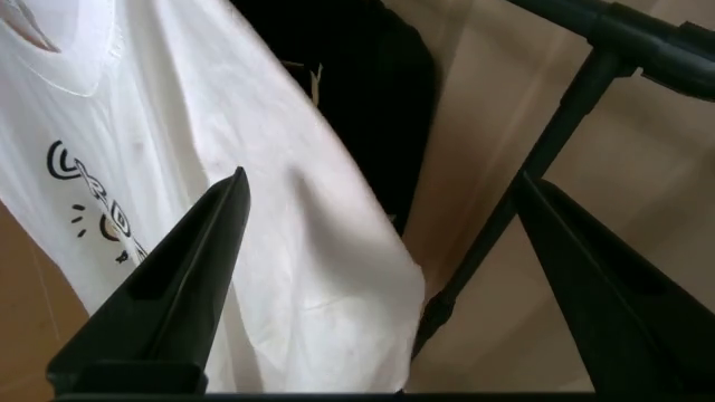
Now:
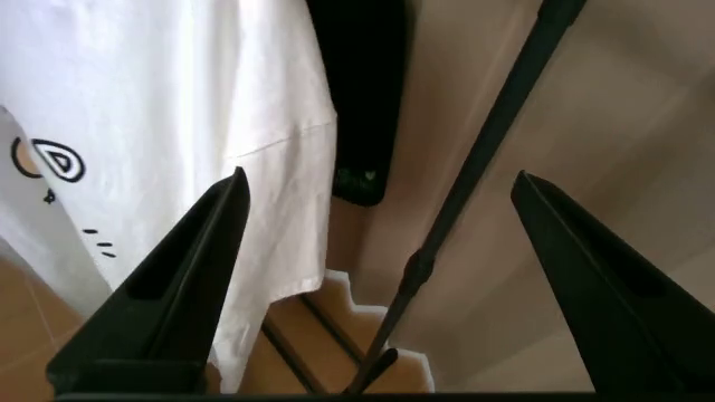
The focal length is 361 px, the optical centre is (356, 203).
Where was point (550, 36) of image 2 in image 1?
[569, 121]
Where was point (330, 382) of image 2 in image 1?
out of view
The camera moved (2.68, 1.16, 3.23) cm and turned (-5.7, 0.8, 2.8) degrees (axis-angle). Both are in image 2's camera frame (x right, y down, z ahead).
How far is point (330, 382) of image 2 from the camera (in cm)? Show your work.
Match in image 1: out of view, so can't triangulate
Depth by eye ≈ 109.1 cm
